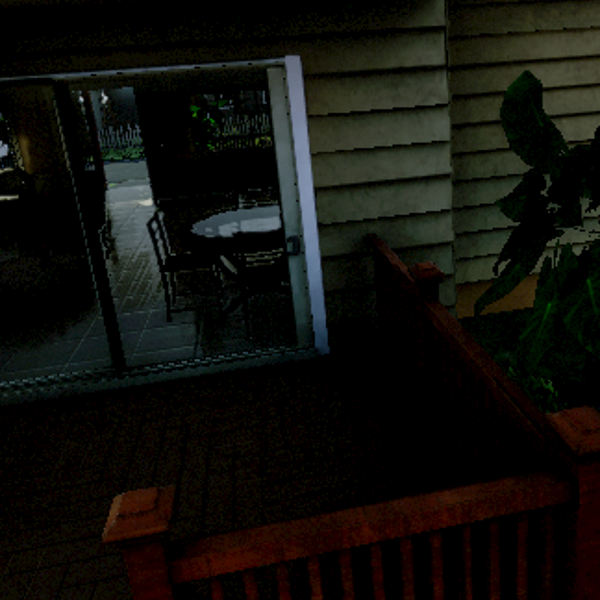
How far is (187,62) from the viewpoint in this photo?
12.2ft

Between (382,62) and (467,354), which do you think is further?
(382,62)

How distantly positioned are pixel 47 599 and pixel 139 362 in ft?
7.32

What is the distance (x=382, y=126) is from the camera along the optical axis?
3961 millimetres

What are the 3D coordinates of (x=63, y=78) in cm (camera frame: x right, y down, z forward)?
(-142, -136, 370)

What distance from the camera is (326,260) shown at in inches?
168

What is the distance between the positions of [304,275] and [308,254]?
6.2 inches

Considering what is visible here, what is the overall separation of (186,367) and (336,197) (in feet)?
5.35

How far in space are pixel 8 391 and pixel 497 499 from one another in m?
3.82

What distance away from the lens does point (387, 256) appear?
3.65 m

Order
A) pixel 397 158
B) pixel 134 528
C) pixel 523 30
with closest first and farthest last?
pixel 134 528, pixel 397 158, pixel 523 30

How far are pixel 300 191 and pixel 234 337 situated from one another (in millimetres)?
1501

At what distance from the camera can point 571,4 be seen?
15.8ft

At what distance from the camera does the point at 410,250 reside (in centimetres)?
429

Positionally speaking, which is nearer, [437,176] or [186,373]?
[437,176]

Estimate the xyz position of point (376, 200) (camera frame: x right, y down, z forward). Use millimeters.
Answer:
(565, -714, 4135)

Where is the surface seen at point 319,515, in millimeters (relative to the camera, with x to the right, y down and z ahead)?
(62, 553, 1587)

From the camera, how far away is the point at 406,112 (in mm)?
3946

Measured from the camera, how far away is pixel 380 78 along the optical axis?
386 cm

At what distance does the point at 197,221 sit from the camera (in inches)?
224

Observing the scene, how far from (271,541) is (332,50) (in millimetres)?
3175

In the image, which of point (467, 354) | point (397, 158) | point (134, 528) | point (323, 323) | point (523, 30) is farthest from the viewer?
point (523, 30)
